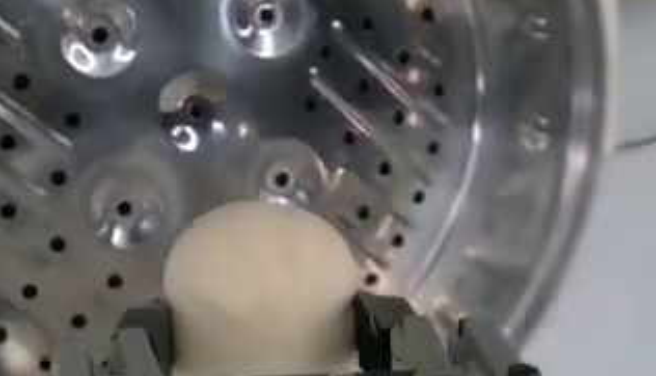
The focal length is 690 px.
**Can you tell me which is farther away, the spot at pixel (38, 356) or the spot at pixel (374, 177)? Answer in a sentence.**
Comparing how far the spot at pixel (38, 356) and the spot at pixel (374, 177) are from the camera, the farther is the spot at pixel (374, 177).

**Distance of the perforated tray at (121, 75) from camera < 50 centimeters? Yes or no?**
Yes.

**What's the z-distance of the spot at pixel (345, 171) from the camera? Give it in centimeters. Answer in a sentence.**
Relative to the camera, the spot at pixel (345, 171) sits at a depth of 32.3 centimeters.

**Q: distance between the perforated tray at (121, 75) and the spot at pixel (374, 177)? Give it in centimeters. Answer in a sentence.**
A straight line from the perforated tray at (121, 75) to the spot at pixel (374, 177) would be 12.7 centimeters long.

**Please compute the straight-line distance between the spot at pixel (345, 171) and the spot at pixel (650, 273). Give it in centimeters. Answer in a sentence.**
Measured point to point, the spot at pixel (345, 171) and the spot at pixel (650, 273) are 40.5 centimeters apart.

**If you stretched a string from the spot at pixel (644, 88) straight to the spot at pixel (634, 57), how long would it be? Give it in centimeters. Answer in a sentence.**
Taking depth into account, the spot at pixel (644, 88) and the spot at pixel (634, 57) are 2.7 centimeters apart.

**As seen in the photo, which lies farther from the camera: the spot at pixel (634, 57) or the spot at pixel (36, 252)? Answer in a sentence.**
Of the pair the spot at pixel (634, 57) and the spot at pixel (36, 252), the one farther out is the spot at pixel (634, 57).

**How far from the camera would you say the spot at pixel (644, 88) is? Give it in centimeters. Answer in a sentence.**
The distance from the camera to the spot at pixel (644, 88) is 56.6 centimeters.

